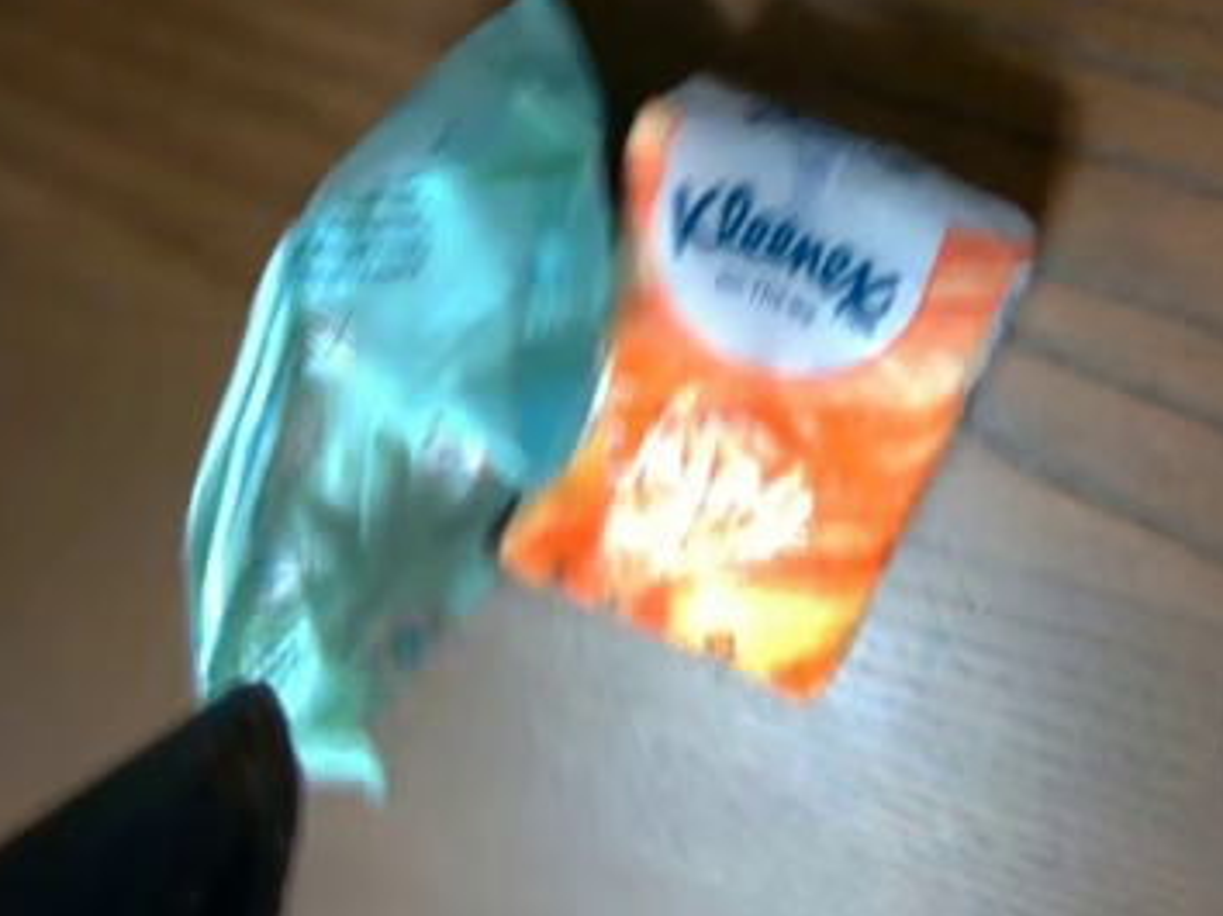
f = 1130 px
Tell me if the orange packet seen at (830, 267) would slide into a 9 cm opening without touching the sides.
Yes.
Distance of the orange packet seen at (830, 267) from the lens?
Approximately 13.6 cm.
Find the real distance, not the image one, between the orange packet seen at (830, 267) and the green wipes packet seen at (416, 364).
Approximately 5.1 cm.
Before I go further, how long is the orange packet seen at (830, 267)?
Approximately 7.2 cm.
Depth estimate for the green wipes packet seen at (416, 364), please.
Approximately 13.3 cm.
